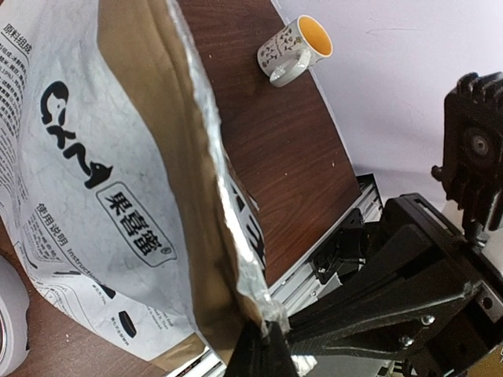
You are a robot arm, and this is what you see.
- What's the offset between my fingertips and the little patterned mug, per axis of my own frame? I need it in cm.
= right 5.5; up 14.8; forward 38.8
